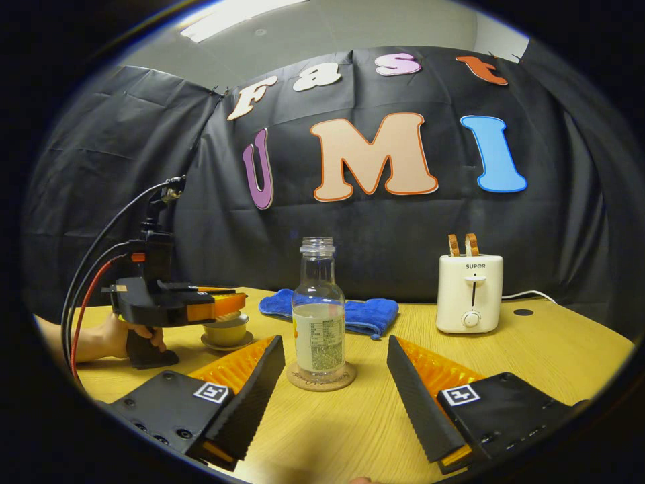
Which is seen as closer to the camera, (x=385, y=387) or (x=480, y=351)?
(x=385, y=387)

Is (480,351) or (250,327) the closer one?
(480,351)

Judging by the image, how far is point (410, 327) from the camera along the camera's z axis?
15.43 inches

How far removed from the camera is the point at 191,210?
81.6 cm

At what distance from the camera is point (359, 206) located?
0.588 meters

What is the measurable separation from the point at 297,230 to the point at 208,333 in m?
0.463

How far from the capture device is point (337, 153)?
589 millimetres

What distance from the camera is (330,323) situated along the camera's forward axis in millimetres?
209

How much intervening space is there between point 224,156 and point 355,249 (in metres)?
0.734

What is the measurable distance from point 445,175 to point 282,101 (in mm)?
746

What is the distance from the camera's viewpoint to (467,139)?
44.9 centimetres

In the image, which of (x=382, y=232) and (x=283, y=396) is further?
(x=382, y=232)

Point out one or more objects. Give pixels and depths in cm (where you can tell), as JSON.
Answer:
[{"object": "wooden table", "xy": [517, 349]}, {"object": "white toaster", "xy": [469, 292], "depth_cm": 29.8}, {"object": "round coaster", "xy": [322, 378], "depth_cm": 21.2}, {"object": "teacup", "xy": [225, 332], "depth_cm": 28.3}, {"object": "clear water bottle", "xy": [318, 316]}]

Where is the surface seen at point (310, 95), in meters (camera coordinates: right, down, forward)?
(-0.066, -0.659, 0.661)

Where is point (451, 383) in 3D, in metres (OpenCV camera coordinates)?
(0.061, 0.079, 0.068)

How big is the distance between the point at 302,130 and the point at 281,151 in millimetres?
115

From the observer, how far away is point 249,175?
777 mm

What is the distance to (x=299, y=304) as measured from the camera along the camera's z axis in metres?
0.217
